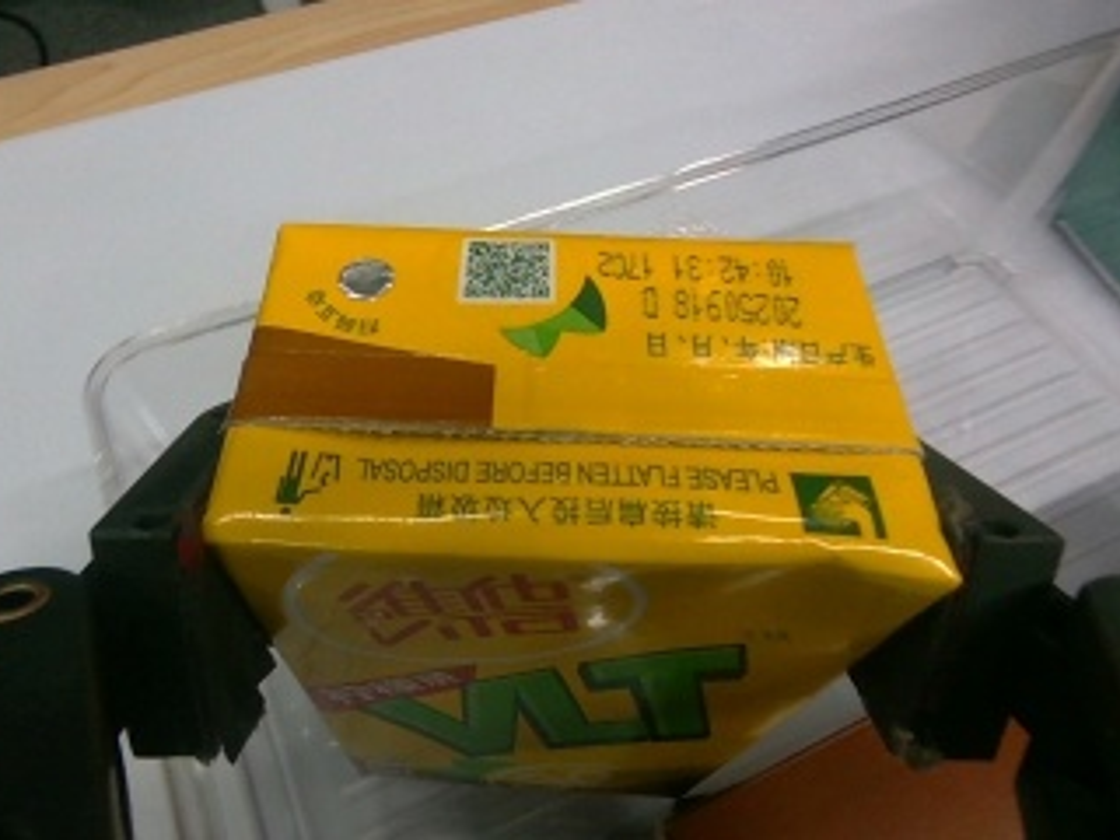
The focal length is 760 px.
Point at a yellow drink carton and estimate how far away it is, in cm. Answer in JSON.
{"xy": [572, 526], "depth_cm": 6.9}
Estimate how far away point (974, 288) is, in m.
0.242
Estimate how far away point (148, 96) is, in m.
0.328
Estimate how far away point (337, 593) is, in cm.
7.6
